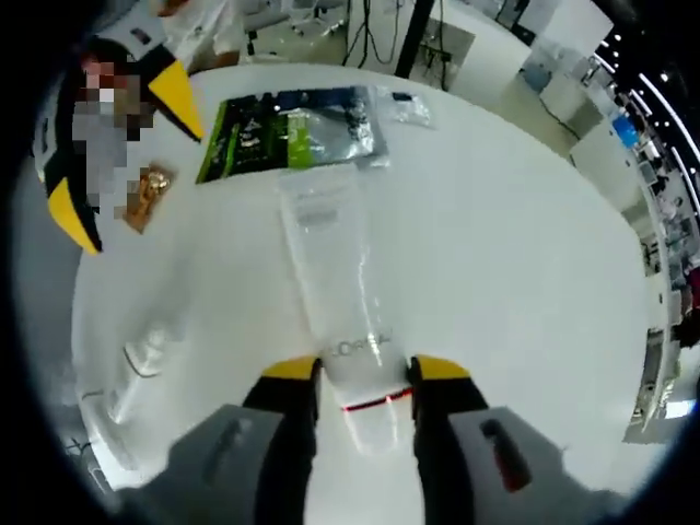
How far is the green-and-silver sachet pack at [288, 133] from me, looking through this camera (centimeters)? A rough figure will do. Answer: Looks like 17 cm.
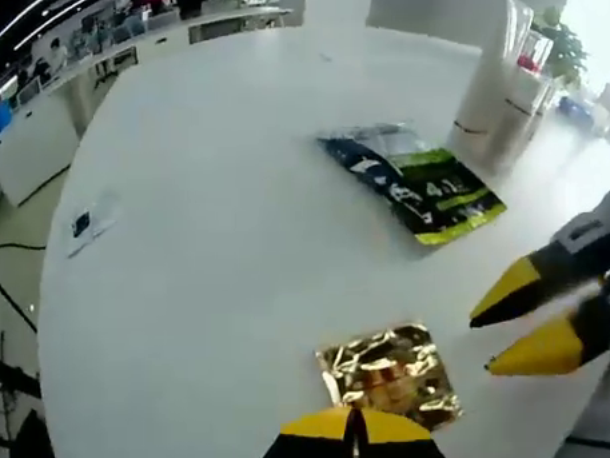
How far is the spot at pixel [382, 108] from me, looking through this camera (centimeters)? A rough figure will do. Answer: Looks like 33 cm.
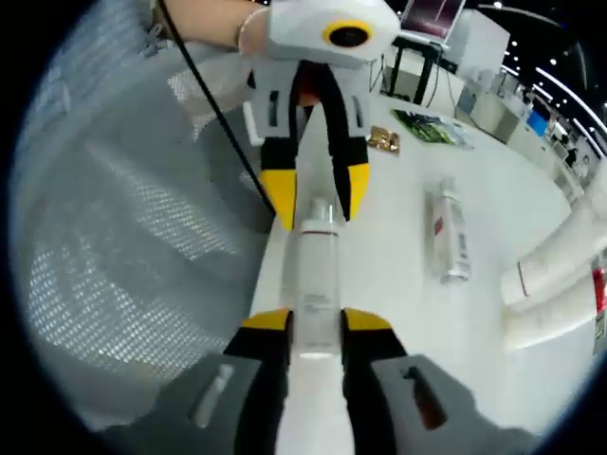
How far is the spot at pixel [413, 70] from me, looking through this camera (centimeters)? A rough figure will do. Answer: Looks like 120 cm.
